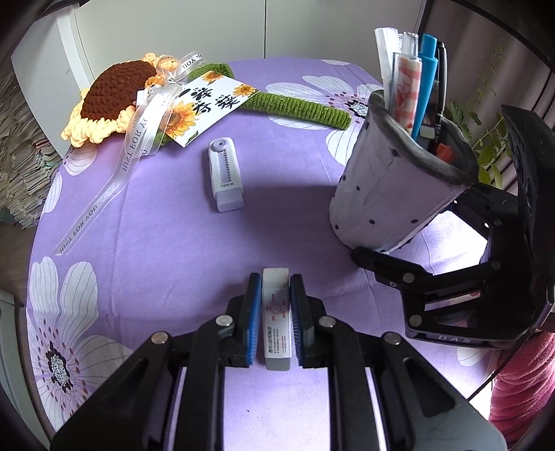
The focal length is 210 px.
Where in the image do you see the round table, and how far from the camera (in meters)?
(138, 260), 0.143 meters

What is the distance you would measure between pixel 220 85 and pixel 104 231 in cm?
20.8

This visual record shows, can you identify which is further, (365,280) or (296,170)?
(296,170)

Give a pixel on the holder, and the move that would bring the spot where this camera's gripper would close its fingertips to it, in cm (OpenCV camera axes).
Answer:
(391, 194), offset (5.7, -5.1, -3.5)

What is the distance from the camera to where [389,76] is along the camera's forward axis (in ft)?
0.23

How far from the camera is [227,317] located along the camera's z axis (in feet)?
0.27

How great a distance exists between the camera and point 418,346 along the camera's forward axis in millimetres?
121

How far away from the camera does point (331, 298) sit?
0.14 meters

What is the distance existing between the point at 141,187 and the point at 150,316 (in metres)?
0.12

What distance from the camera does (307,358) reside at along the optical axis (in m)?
0.07

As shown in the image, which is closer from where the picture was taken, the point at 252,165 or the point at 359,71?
the point at 252,165

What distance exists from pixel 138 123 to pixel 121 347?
20.0cm

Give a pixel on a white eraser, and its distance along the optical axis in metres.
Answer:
(275, 312), 0.117 metres

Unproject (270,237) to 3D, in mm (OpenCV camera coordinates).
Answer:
(-6, 8, 159)

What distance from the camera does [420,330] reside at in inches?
3.28

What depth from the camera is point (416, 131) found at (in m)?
0.09

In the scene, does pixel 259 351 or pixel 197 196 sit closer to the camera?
pixel 259 351

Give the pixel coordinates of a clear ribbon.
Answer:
[114,176]

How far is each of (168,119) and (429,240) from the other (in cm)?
28.2

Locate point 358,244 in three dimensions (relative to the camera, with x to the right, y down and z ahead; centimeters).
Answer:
(5.7, 1.3, 14.6)

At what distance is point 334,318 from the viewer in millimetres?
81

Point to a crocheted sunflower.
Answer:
(114,93)

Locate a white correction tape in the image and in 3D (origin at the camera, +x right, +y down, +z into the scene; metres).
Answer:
[225,178], at (-0.043, -0.039, 0.166)
